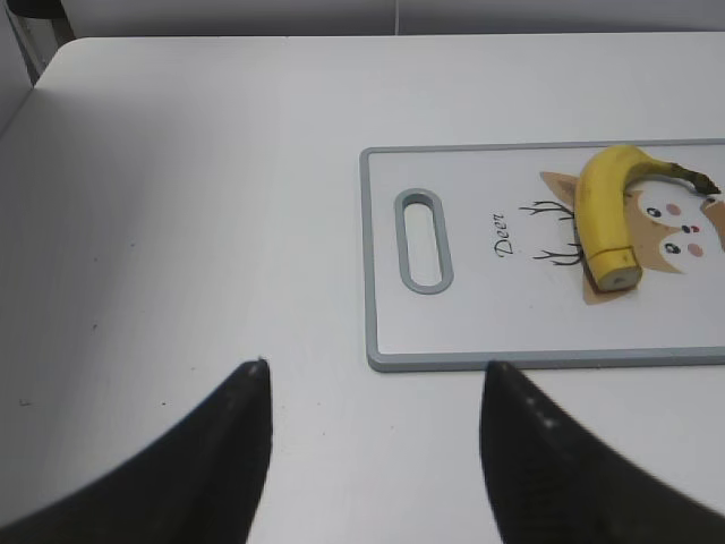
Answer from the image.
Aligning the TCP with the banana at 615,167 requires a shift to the right.
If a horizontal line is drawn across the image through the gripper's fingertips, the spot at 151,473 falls below it.
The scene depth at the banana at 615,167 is 0.45 m.
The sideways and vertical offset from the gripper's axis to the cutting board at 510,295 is 0.10 m to the right and 0.10 m down.
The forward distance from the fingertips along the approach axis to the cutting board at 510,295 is 0.27 m.
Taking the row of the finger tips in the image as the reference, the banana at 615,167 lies above it.
